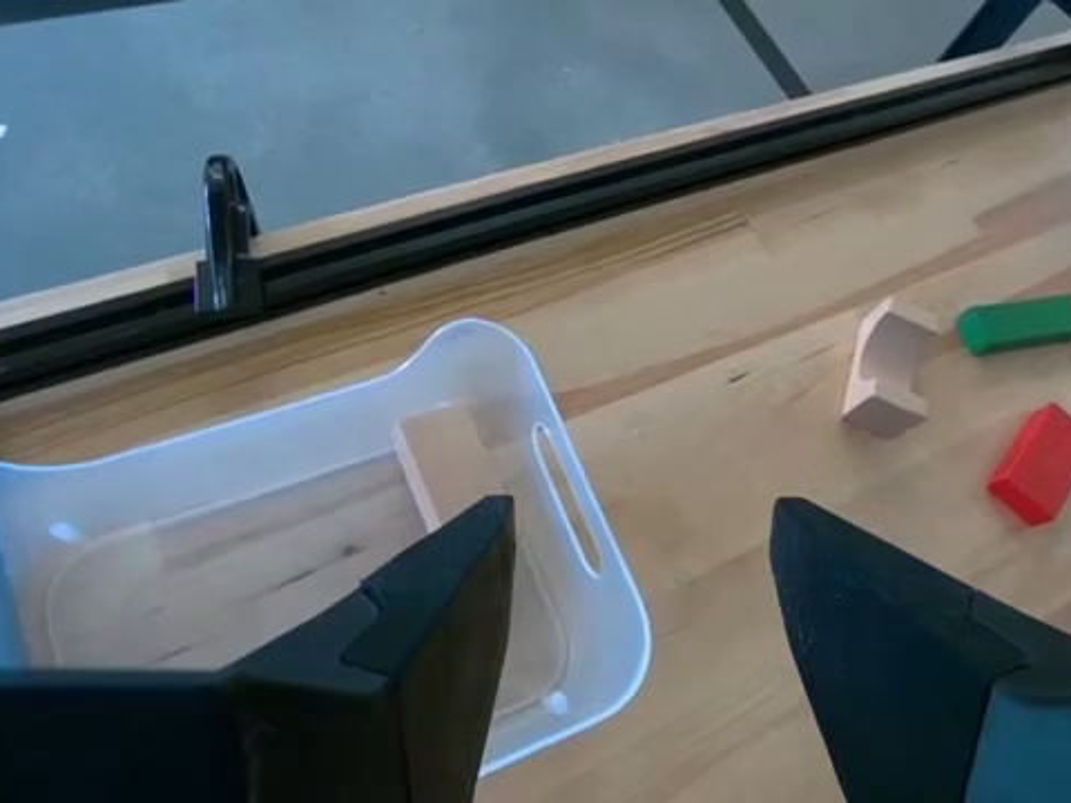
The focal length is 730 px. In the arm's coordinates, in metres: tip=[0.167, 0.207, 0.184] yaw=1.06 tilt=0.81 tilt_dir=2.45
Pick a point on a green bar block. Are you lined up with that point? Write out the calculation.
Green bar block: at (1038, 322)
Where the gripper would land, going straight down: (521, 669)
Error right in the picture ≈ 0.280 m
Error up in the picture ≈ 0.186 m
Picture right, in the arm's axes = (cos(yaw), sin(yaw)) = (cos(1.06), sin(1.06)) = (0.489, 0.872)
Picture up, in the arm's axes = (-sin(yaw), cos(yaw)) = (-0.872, 0.489)
Move = error right × picture right + error up × picture up = 0.280 × (0.489, 0.872) + 0.186 × (-0.872, 0.489) = (-0.025, 0.335) m
Goal = tip + move = (0.167, 0.207) + (-0.025, 0.335) = (0.142, 0.542) m
Distance to move = √((-0.025)² + 0.335²) = 0.336 m
Lined up (within 0.02 m)? 0.336 ≥ 0.02, so no
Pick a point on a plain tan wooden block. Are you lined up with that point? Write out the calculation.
Plain tan wooden block: at (884, 409)
Where the gripper would land, going straight down: (521, 669)
Error right in the picture ≈ 0.168 m
Error up in the picture ≈ 0.120 m
Picture right, in the arm's axes = (cos(yaw), sin(yaw)) = (cos(1.06), sin(1.06)) = (0.489, 0.872)
Picture up, in the arm's axes = (-sin(yaw), cos(yaw)) = (-0.872, 0.489)
Move = error right × picture right + error up × picture up = 0.168 × (0.489, 0.872) + 0.120 × (-0.872, 0.489) = (-0.022, 0.205) m
Goal = tip + move = (0.167, 0.207) + (-0.022, 0.205) = (0.145, 0.412) m
Distance to move = √((-0.022)² + 0.205²) = 0.206 m
Lined up (within 0.02 m)? 0.206 ≥ 0.02, so no
